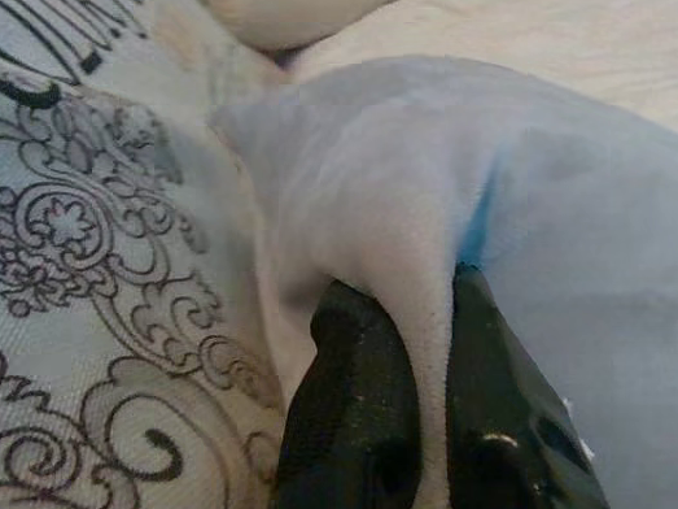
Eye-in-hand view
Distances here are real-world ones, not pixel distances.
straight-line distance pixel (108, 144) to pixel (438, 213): 6.6 in
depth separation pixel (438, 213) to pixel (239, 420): 3.0 in
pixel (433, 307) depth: 2.7 in
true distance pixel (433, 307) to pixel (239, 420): 4.2 in
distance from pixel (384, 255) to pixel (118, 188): 5.6 in
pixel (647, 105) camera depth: 17.9 in
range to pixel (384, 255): 3.0 in
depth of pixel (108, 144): 8.2 in
